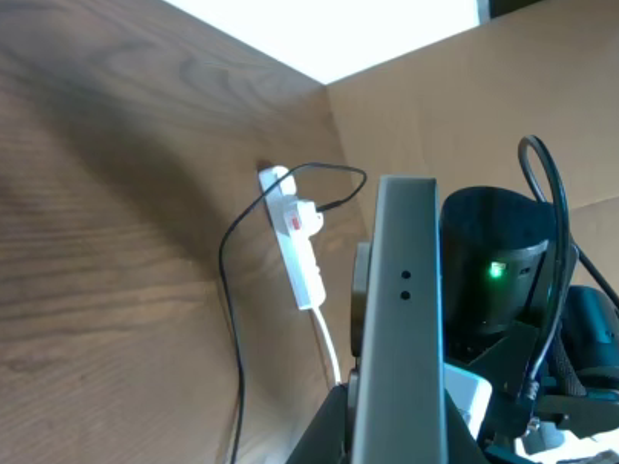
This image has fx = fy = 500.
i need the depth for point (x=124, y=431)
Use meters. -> 0.398
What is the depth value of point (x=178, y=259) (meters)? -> 0.509
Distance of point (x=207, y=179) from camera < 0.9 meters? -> yes
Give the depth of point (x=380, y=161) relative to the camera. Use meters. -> 1.066
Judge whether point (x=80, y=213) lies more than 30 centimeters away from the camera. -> yes
